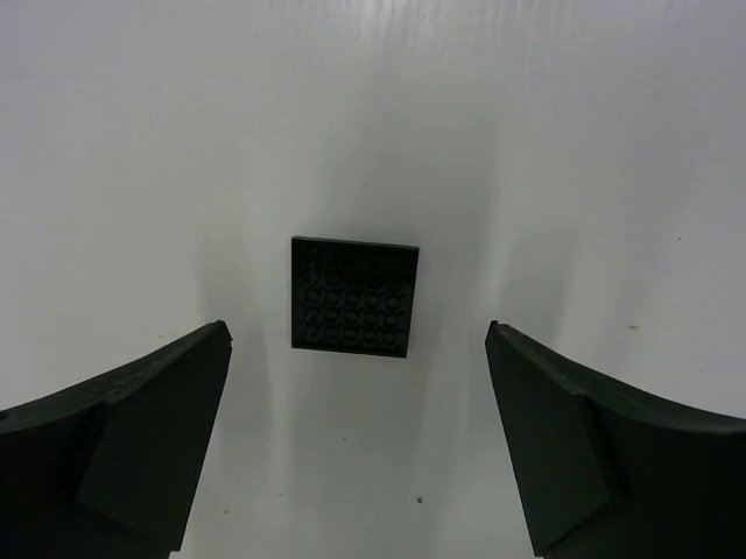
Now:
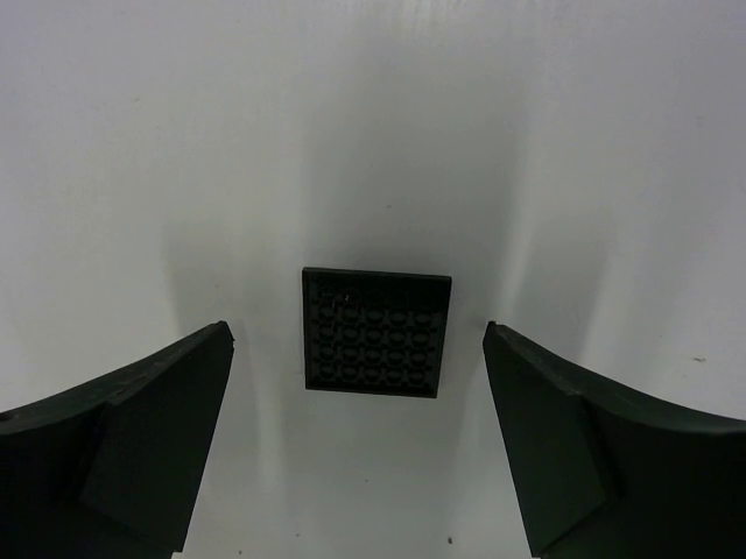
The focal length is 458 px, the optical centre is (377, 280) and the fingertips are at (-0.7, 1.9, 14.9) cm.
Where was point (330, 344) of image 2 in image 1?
[314, 306]
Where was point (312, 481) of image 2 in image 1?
[296, 439]
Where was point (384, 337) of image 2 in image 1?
[361, 301]
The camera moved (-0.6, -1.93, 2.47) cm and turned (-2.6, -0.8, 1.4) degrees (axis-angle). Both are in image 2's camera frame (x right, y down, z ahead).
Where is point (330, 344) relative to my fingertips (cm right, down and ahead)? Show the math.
Same point in image 1: (314, 306)
Lens distortion: small
Without the rotation = (314, 306) rotated by (2.6, 0.8, -1.4) degrees = (321, 287)
Shift in y = 287 - 344 = -57 px
Pixels from centre = 287 - 280 = 7 px
Depth = (focal length · move down - pixels from centre · move ahead) / shift = (458 · (-1.93) - 7 · 2.47) / (-57) = (-883.94 - 17.29) / (-57) = -901.23 / (-57) = 15.8 cm
Right of the camera = (x - centre x) · depth / focal length = (330 - 377) · 15.8 / 458 = -1.6 cm
Down from the camera = (y - centre y) · depth / focal length = (344 - 280) · 15.8 / 458 = 2.2 cm
Offset = (right, down, depth) - fingertips = (-1.6, 2.2, 15.8) - (-0.7, 1.9, 14.9) = (-0.9, 0.3, 0.9) cm
Would the fingertips close on that exact spot? yes
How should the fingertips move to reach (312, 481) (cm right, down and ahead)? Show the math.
Same point in image 1: (296, 439)
Lens distortion: small
Without the rotation = (296, 439) rotated by (2.6, 0.8, -1.4) degrees = (307, 418)
Shift in y = 418 - 481 = -63 px
Pixels from centre = 418 - 280 = 138 px
Depth = (focal length · move down - pixels from centre · move ahead) / shift = (458 · (-1.93) - 138 · 2.47) / (-63) = (-883.94 - 340.86) / (-63) = -1224.8 / (-63) = 19.4 cm
Right of the camera = (x - centre x) · depth / focal length = (312 - 377) · 19.4 / 458 = -2.8 cm
Down from the camera = (y - centre y) · depth / focal length = (481 - 280) · 19.4 / 458 = 8.5 cm
Offset = (right, down, depth) - fingertips = (-2.8, 8.5, 19.4) - (-0.7, 1.9, 14.9) = (-2.1, 6.6, 4.5) cm
Would the fingertips close on that exact spot? no
